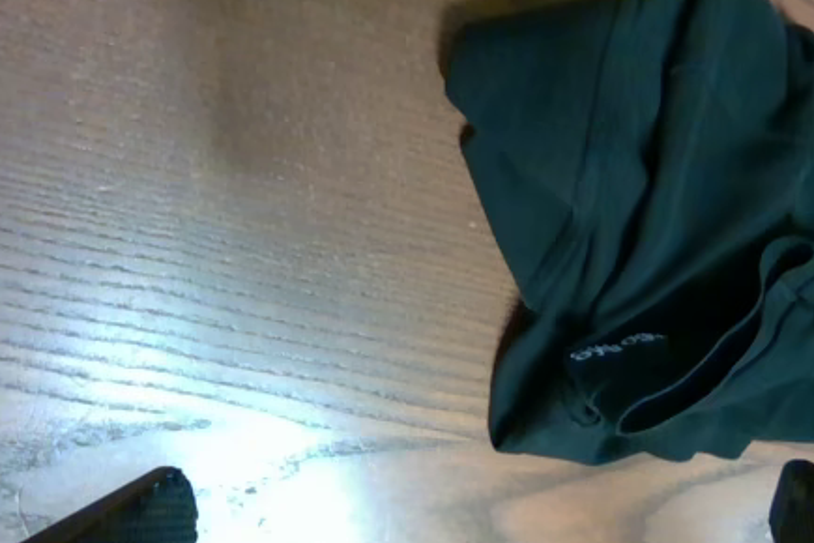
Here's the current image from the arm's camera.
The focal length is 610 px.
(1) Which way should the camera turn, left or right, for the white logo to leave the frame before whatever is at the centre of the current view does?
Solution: left
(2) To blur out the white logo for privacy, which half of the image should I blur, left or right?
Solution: right
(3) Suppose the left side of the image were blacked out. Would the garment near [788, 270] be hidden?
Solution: no
